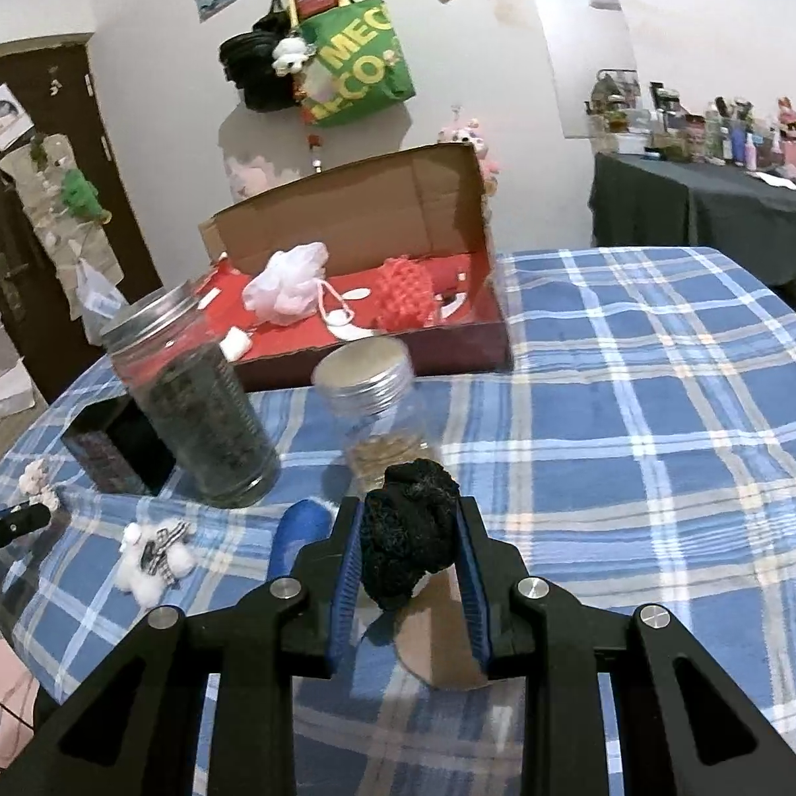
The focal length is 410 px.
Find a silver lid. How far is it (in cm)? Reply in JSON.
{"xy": [362, 376], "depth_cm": 15.5}
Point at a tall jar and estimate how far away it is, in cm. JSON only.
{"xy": [161, 343], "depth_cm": 16.4}
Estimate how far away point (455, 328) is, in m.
0.244
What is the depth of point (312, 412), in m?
0.277
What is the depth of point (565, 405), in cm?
22.5
